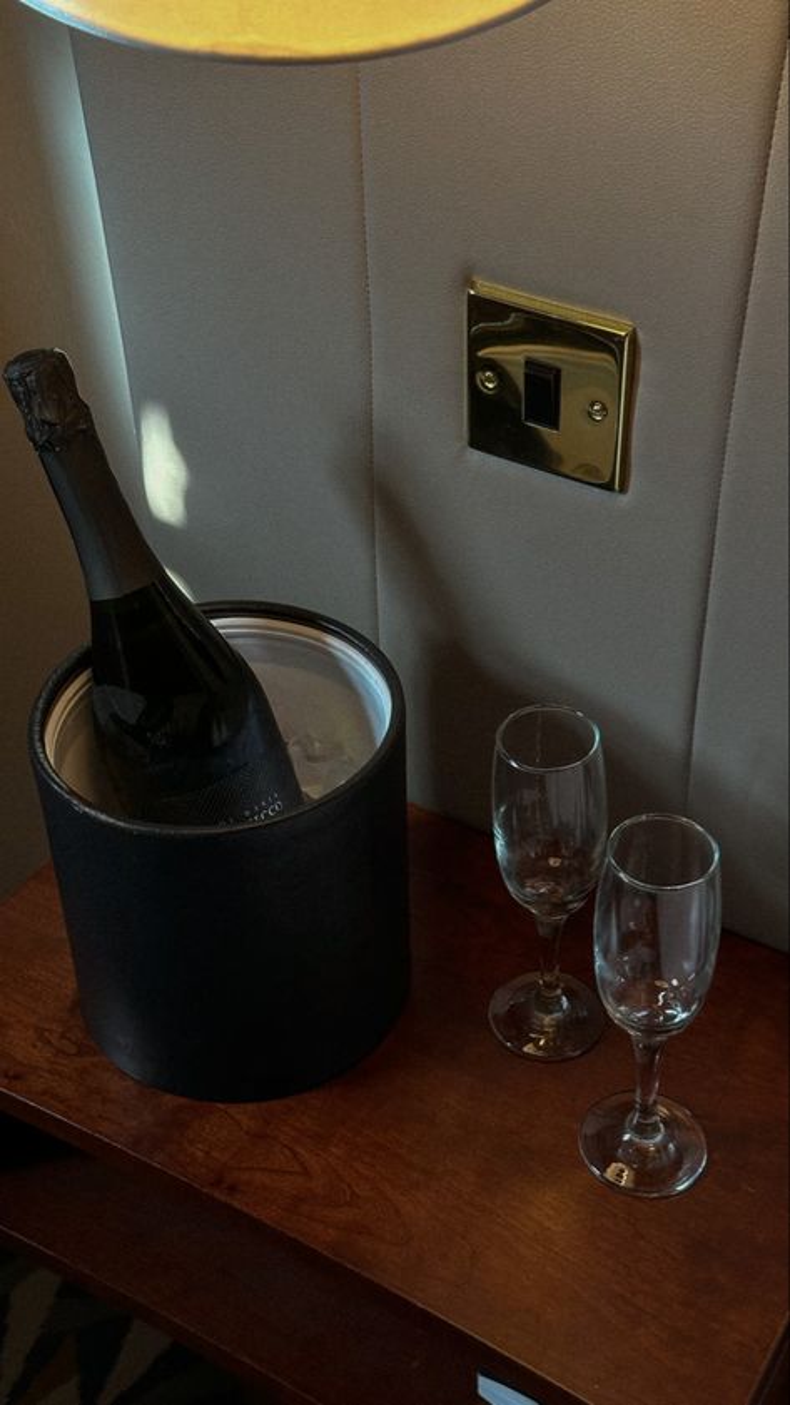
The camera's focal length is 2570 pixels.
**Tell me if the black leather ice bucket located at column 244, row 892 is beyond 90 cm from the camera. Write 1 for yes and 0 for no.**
1

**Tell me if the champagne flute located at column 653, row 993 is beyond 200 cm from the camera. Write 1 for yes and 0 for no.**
0

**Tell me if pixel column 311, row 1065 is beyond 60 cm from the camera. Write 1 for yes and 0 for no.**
1

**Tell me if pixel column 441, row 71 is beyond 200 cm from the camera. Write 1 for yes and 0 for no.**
0

